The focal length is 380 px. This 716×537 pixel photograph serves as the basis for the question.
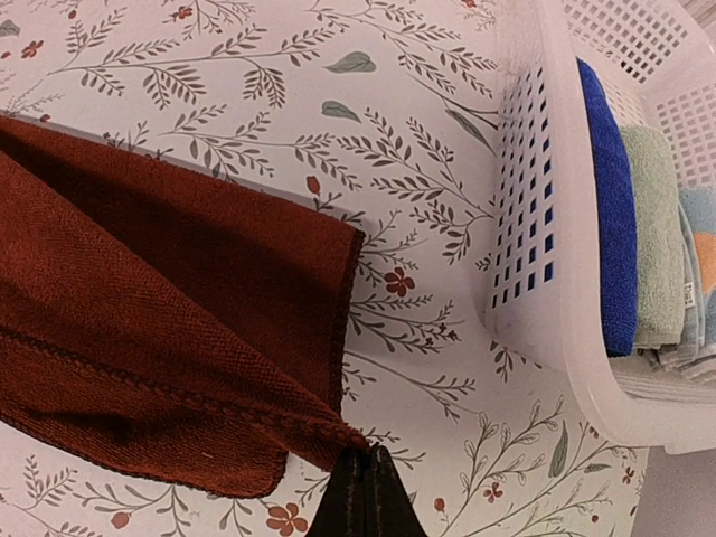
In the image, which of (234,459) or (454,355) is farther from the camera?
(454,355)

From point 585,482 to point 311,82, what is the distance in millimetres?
299

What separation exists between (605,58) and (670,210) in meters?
0.195

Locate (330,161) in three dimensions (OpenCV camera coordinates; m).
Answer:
(-0.015, -0.053, 0.189)

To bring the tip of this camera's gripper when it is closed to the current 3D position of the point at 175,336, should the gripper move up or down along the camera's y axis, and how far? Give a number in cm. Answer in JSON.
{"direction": "up", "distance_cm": 2.5}

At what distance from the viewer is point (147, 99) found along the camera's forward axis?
170 mm

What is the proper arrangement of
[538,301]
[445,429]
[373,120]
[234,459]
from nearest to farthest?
[538,301]
[234,459]
[445,429]
[373,120]

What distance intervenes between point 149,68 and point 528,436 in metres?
0.299

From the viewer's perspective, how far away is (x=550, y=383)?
0.643 ft

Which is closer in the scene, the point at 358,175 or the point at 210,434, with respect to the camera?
the point at 210,434

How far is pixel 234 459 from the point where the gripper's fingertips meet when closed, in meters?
0.079

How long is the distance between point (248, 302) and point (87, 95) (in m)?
0.153

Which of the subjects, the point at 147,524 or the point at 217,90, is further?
the point at 217,90

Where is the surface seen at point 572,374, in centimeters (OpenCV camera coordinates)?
(5.2, 2.7, 8.1)

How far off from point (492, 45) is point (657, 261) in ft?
0.644

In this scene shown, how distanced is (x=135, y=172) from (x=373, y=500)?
16.8 cm

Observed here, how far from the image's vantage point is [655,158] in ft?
0.577

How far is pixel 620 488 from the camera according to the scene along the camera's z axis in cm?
19.6

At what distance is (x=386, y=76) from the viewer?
21.2 centimetres

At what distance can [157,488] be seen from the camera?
13.4 centimetres

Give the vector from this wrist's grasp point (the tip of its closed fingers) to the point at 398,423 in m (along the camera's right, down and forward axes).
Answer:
(0.017, 0.022, 0.076)

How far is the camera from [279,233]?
169mm

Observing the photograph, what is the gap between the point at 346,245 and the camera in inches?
6.91

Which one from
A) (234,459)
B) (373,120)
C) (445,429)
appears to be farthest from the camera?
(373,120)

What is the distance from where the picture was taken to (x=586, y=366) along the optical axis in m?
0.080

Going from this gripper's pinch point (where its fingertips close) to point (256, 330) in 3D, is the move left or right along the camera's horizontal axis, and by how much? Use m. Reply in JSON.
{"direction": "left", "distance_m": 0.045}

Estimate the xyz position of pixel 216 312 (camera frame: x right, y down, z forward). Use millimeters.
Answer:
(-61, 20, 155)
